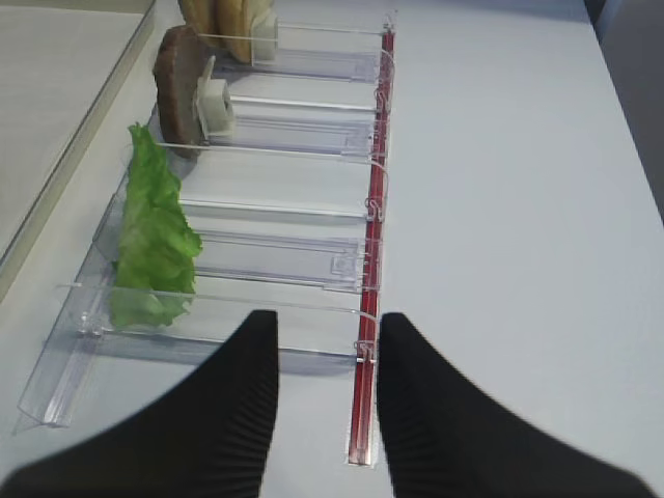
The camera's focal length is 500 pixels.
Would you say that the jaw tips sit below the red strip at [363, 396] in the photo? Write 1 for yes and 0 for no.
0
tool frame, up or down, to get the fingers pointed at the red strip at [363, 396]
down
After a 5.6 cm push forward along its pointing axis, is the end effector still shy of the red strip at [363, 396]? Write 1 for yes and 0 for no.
1
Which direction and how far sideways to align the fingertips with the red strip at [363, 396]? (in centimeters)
right 1.7 cm
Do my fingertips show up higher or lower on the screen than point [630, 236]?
lower
